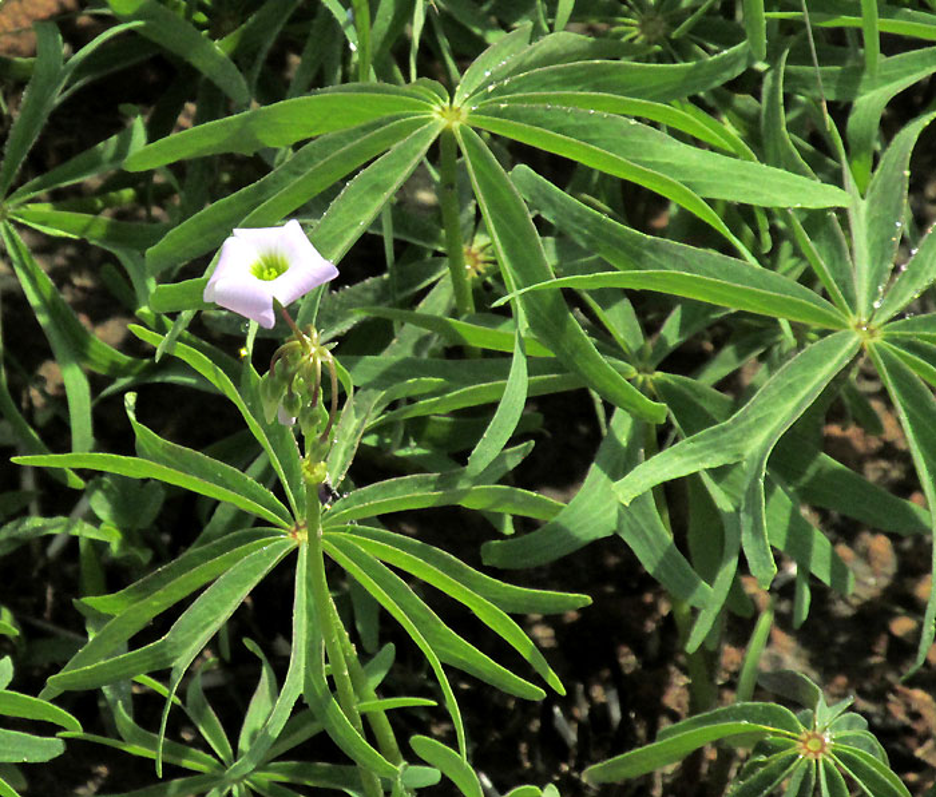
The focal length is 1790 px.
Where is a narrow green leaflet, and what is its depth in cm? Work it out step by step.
Pixel: (657, 154)
Endpoints: (472, 114), (847, 202)
Apparent size = sqrt((847 - 472)**2 + (202 - 114)**2) = 385 px
Physical size ~ 4.2 cm
Distance = focal length * physical size / apparent size = 1790 * 4.2 / 385 = 19.5 cm
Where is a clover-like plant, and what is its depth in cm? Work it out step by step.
Pixel: (774, 746)
Endpoints: (585, 770), (884, 752)
Apparent size = sqrt((884 - 585)**2 + (770 - 752)**2) = 300 px
Physical size ~ 3.5 cm
Distance = focal length * physical size / apparent size = 1790 * 3.5 / 300 = 20.9 cm
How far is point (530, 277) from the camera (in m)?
0.191
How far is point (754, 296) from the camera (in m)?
0.188
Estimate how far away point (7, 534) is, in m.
0.226
